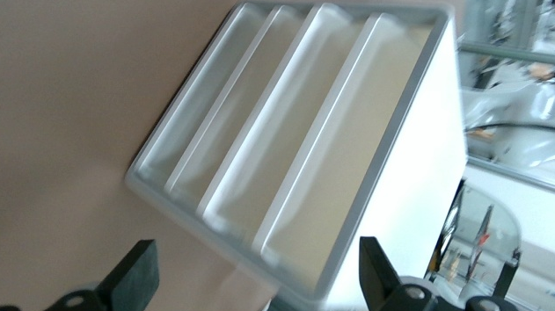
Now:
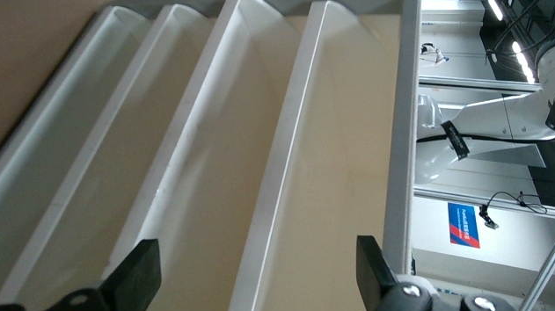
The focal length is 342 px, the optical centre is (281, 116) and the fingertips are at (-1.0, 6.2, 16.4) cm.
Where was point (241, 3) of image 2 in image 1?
[321, 11]
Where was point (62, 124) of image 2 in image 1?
[206, 84]
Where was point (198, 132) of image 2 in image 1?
[278, 101]
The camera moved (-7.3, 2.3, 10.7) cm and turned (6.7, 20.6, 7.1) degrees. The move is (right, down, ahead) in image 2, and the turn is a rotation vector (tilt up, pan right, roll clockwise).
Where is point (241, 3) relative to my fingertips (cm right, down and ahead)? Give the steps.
Same point in image 1: (321, 11)
Lens distortion: small
Without the rotation = (321, 11) rotated by (-6.7, -20.6, -7.1) degrees = (186, 55)
Disparity in x = 186 - 241 = -55 px
Pixels from centre = 186 - 281 = -95 px
Depth = (focal length * move right - pixels from centre * move ahead) / disparity = (342 * (-7.3) - (-95) * 10.7) / (-55) = (-2496.6 - (-1016.5)) / (-55) = -1480.1 / (-55) = 26.9 cm
Right of the camera = (x - centre x) * depth / focal length = (241 - 281) * 26.9 / 342 = -3.1 cm
Down from the camera = (y - centre y) * depth / focal length = (3 - 116) * 26.9 / 342 = -8.9 cm
From the fingertips = (right, down, depth) - fingertips = (-3.1, -8.9, 26.9) - (-1.0, 6.2, 16.4) = (-2.1, -15.1, 10.5) cm
Between the fingers? no
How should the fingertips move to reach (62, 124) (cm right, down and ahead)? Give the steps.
Same point in image 1: (206, 84)
Lens distortion: small, but the parallax is too slight for a reliable depth
Depth by eye ~ 28.0 cm
Right of the camera ~ -18.1 cm
Down from the camera ~ 0.7 cm
From the fingertips = (right, down, depth) - fingertips = (-18.1, 0.7, 28.0) - (-1.0, 6.2, 16.4) = (-17.1, -5.5, 11.6) cm
Between the fingers? no
